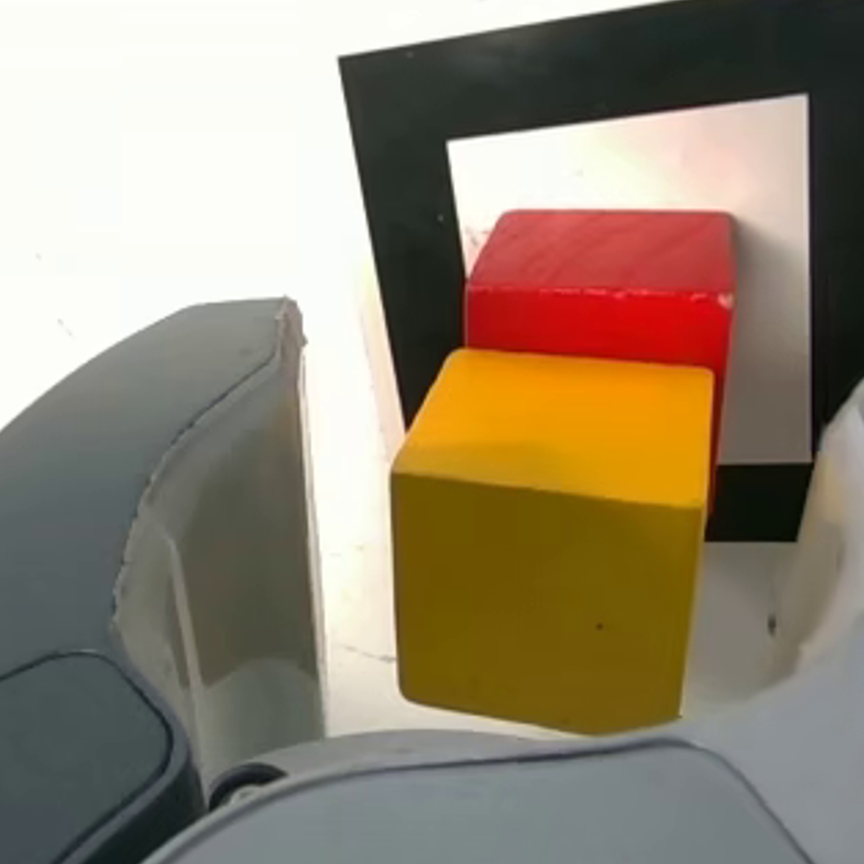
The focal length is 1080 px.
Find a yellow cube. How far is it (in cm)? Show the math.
Pixel: (551, 474)
Edge pixels: (396, 529), (697, 554)
Size in pixels = √((697 − 396)² + (554 − 529)²) = 302 px
Real size ≈ 3.9 cm
Depth = focal length × real size ÷ size in pixels = 1080 × 3.9 ÷ 302 = 13.9 cm
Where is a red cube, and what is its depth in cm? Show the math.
Pixel: (617, 284)
Edge pixels: (467, 310), (727, 333)
Size in pixels = √((727 − 467)² + (333 − 310)²) = 261 px
Real size ≈ 3.9 cm
Depth = focal length × real size ÷ size in pixels = 1080 × 3.9 ÷ 261 = 16.1 cm
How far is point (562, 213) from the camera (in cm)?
19.7
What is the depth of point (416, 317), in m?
0.218
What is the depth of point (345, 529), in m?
0.249
